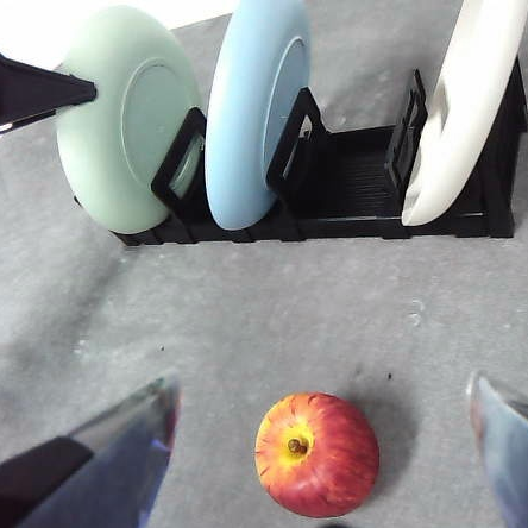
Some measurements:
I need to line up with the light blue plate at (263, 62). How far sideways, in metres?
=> 0.040 metres to the left, more or less.
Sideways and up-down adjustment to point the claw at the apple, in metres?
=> You'd go 0.006 metres to the left and 0.120 metres down.
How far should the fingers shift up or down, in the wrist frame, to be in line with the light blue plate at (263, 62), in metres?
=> About 0.080 metres up.
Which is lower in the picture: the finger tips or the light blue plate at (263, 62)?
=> The finger tips are lower in the picture.
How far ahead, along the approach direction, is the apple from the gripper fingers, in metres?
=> Approx. 0.128 metres.
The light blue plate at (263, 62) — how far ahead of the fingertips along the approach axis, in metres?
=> 0.258 metres from the fingertips.
